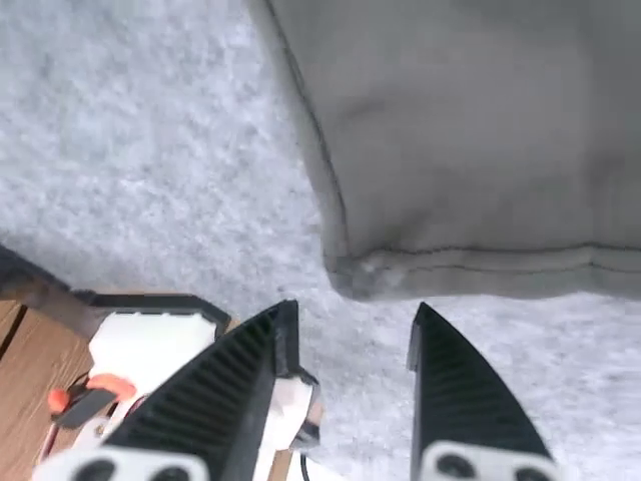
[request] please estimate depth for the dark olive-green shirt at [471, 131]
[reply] It's 10.1 cm away.
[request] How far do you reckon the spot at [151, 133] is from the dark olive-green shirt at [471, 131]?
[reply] Roughly 8.4 cm.
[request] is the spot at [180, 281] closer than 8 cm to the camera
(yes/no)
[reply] no
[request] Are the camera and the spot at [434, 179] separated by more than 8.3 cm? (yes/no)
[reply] yes
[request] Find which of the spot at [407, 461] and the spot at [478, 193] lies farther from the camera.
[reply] Farther: the spot at [407, 461]
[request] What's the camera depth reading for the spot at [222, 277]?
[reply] Roughly 16.6 cm.
